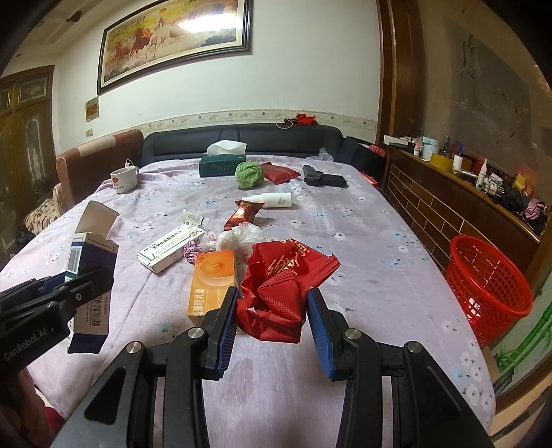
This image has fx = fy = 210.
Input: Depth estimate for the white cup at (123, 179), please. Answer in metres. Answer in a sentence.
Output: I'd estimate 0.49m.
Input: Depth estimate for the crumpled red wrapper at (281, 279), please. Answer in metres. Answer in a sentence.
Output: I'd estimate 0.11m.
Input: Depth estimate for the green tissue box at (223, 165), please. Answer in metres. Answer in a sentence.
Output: I'd estimate 0.59m.
